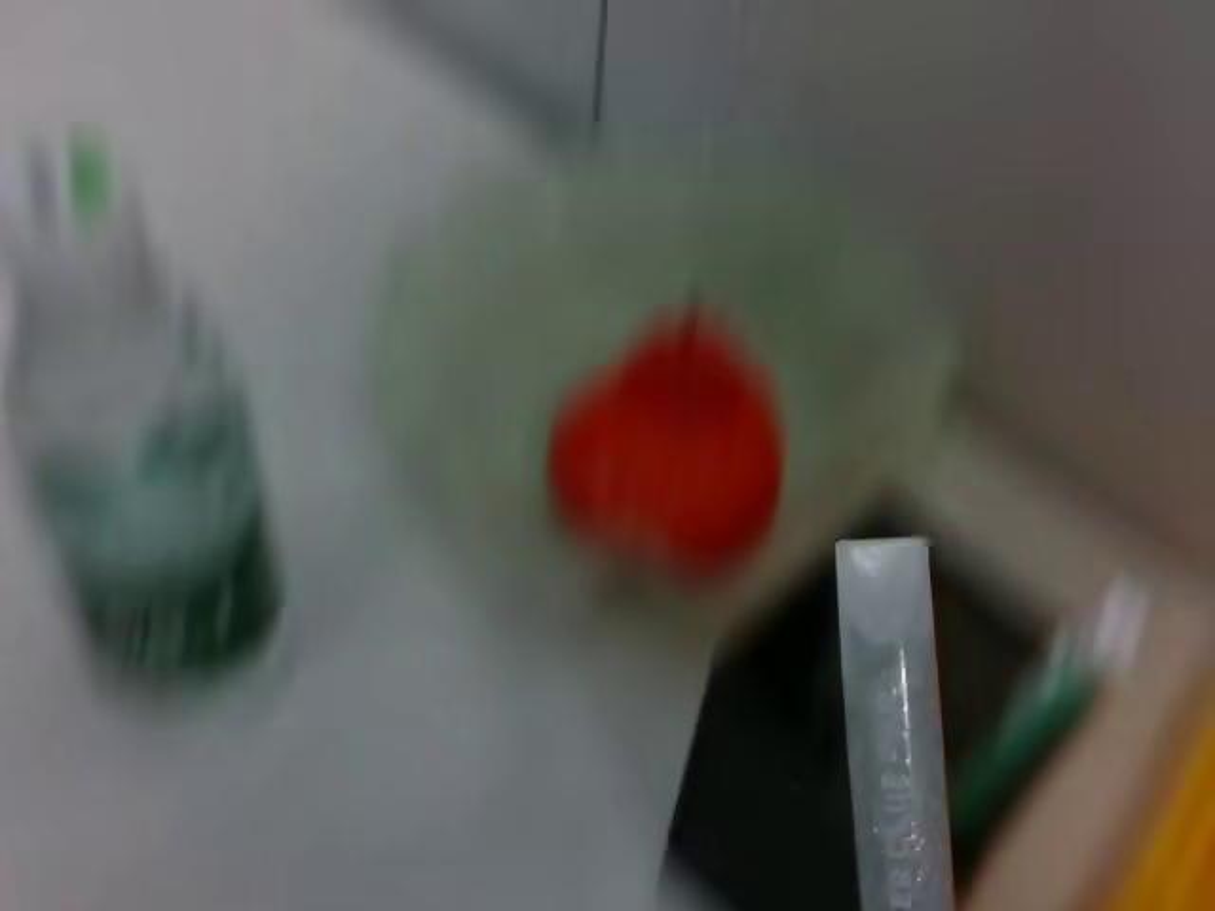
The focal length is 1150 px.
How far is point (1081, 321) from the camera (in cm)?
44.7
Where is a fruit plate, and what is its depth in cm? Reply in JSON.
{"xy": [534, 283], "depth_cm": 48.1}
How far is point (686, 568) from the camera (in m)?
0.40
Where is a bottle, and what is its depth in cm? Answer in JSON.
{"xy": [128, 416], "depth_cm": 28.7}
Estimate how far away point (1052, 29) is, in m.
0.40
